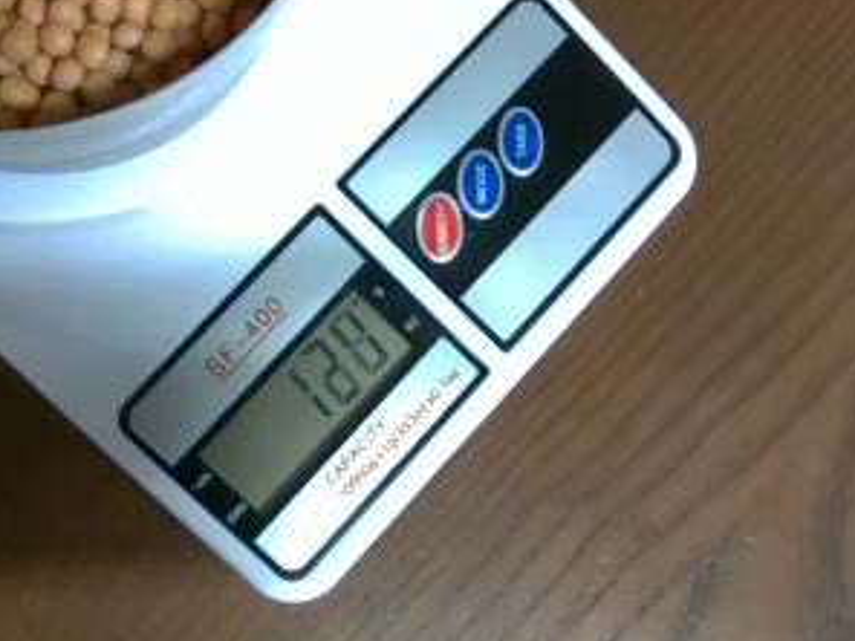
Prompt: What's the display located at <353, 353>'s width, in mm? Answer in JSON.
Response: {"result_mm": 20}

Prompt: What size is the display located at <353, 353> along its longest edge, in mm? Answer in JSON.
Response: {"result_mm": 52}

Prompt: Roughly how far is the scale located at <275, 295> from the display located at <353, 353> in the actual scene, in mm? Answer in JSON.
Response: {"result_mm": 22}

Prompt: What's the distance from my viewpoint to the scale located at <275, 295>, in mm? Answer in JSON.
Response: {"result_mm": 212}

Prompt: What's the camera depth reading for the display located at <353, 353>, in mm? Answer in JSON.
Response: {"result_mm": 214}

